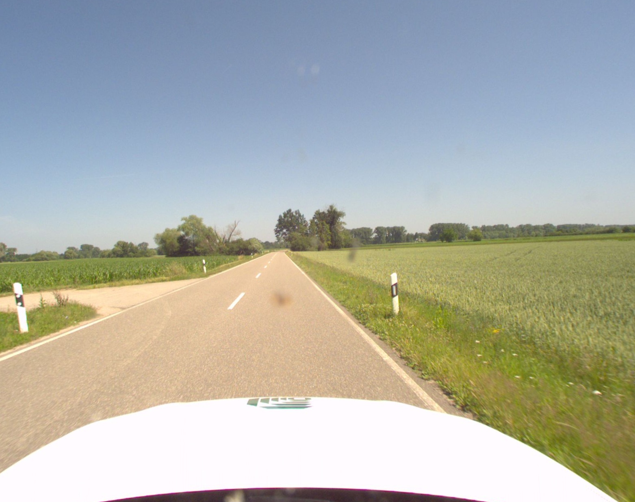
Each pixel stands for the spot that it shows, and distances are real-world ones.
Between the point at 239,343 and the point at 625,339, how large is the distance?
18.3 feet

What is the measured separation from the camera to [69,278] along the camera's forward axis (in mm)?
27166

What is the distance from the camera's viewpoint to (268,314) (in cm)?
920

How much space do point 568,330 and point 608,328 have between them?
0.91 metres

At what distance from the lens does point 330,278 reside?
18.2 metres

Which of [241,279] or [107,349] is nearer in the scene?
[107,349]

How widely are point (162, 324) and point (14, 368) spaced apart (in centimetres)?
314

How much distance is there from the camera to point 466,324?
271 inches

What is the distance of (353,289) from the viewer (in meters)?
12.4

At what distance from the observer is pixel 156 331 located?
725cm

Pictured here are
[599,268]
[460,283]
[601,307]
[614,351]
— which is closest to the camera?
[614,351]

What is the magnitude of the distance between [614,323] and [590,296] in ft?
7.30

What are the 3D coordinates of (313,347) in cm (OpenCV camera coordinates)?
(-10, 147, 611)

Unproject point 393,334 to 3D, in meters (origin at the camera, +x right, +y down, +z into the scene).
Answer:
(1.17, 1.34, 6.58)

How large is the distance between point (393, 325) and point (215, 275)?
1798 centimetres

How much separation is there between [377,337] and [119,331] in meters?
4.83

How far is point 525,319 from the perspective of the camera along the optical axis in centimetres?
718

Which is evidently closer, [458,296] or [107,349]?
[107,349]

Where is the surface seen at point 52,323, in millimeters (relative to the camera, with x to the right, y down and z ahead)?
(-5709, 1533, 7845)

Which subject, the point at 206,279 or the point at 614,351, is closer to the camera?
the point at 614,351

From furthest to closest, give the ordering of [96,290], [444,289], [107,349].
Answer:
[96,290] → [444,289] → [107,349]

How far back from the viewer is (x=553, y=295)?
31.6ft

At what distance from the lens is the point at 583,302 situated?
887 centimetres
